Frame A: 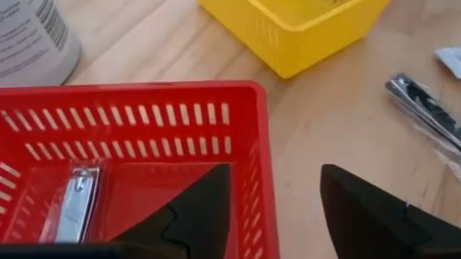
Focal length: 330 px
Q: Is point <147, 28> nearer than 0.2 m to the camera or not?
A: nope
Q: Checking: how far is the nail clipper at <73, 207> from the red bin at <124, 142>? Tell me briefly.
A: About 0.042 m.
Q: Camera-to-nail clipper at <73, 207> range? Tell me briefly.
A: Roughly 0.173 m.
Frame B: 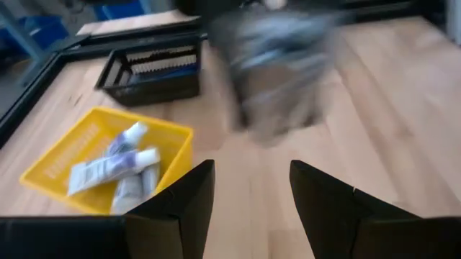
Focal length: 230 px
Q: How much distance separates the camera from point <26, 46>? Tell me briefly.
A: About 2.167 m from the camera.
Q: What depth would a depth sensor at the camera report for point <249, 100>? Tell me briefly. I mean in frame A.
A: Estimated at 0.159 m.
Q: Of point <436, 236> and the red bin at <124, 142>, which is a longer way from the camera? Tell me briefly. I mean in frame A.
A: The red bin at <124, 142> is the farther one.
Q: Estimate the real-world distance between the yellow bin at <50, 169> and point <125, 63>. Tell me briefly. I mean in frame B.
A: 0.221 m or so.
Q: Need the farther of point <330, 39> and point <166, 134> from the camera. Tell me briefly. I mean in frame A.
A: Probably point <330, 39>.
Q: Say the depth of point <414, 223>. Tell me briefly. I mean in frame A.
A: Maybe 0.063 m.
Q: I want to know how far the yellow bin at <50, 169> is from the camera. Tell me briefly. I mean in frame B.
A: It's roughly 0.254 m from the lens.
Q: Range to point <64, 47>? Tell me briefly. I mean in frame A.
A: 0.232 m from the camera.
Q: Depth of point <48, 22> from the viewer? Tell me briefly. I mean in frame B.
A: Somewhere near 2.463 m.
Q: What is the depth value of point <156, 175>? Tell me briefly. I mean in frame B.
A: Somewhere near 0.253 m.
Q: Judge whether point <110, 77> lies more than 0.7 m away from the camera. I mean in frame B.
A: nope
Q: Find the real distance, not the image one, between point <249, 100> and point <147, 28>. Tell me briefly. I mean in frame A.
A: The distance is about 0.157 m.
